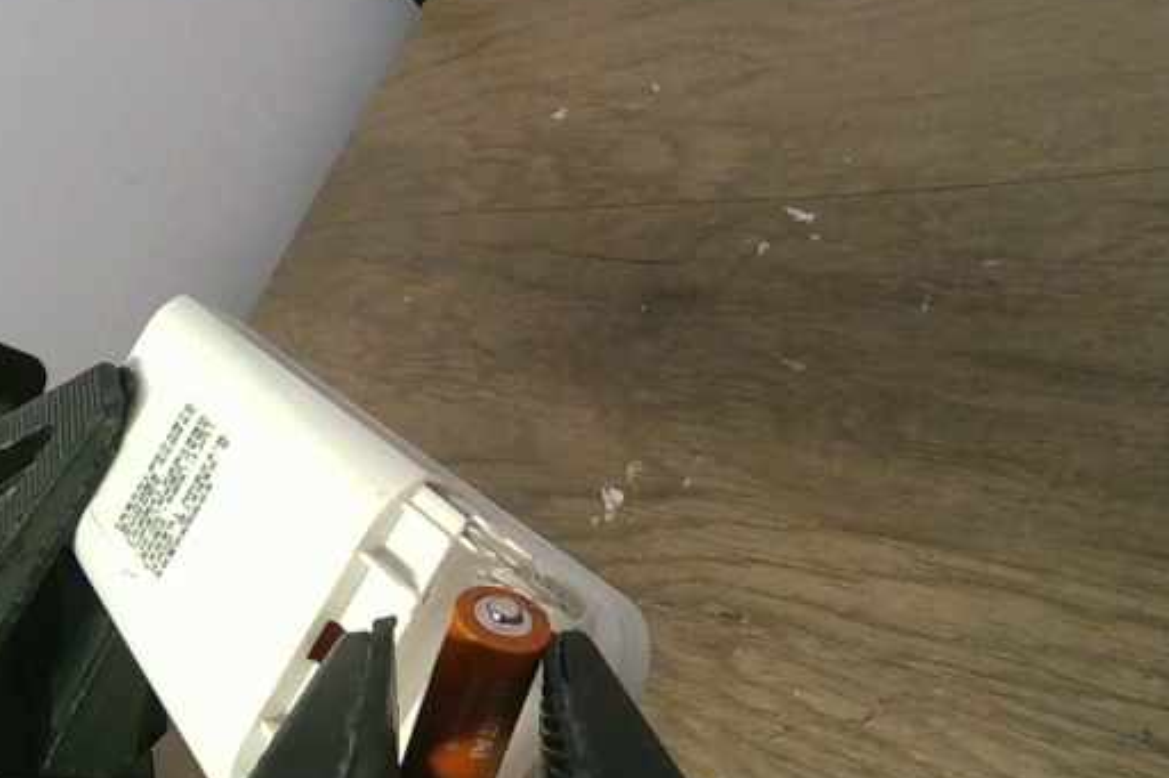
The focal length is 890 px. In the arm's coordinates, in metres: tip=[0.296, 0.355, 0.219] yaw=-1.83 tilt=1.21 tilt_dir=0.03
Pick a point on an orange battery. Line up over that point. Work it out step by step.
Orange battery: at (487, 662)
Spot straight below the gripper: (505, 688)
Gap right in the image ≈ 0.007 m, after correcting for the viewing angle (in raw pixels, the point is left of the landing spot)
Gap up in the image ≈ -0.002 m
Image right, in the arm's axes = (cos(yaw), sin(yaw)) = (cos(-1.83), sin(-1.83)) = (-0.256, -0.967)
Image up, in the arm's axes = (-sin(yaw), cos(yaw)) = (0.967, -0.256)
Move = gap right × image right + gap up × image up = 0.007 × (-0.256, -0.967) + (-0.002) × (0.967, -0.256) = (-0.004, -0.006) m
Goal = tip + move = (0.296, 0.355) + (-0.004, -0.006) = (0.292, 0.349) m
Distance to move = √((-0.004)² + (-0.006)²) = 0.007 m
Lined up to begin with (within 0.02 m)? 0.007 < 0.02, so yes
